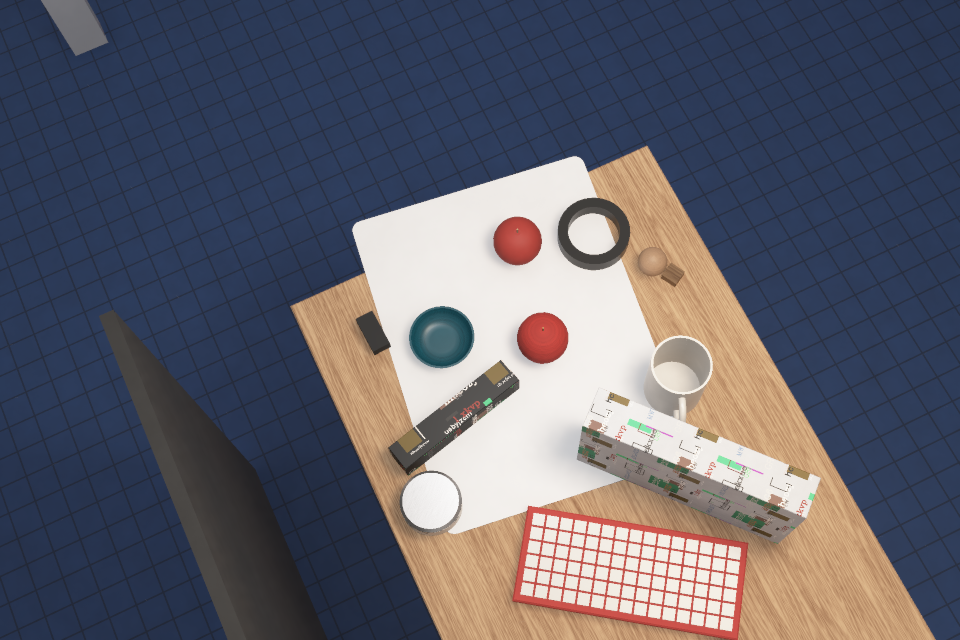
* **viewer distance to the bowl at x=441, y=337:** 1.8 m
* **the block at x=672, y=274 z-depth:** 1.9 m
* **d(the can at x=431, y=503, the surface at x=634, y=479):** 0.3 m
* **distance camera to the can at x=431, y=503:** 1.7 m
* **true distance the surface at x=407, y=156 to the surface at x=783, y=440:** 1.2 m
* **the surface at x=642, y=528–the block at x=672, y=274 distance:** 0.4 m
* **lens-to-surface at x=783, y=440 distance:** 1.8 m
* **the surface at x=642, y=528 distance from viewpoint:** 1.7 m
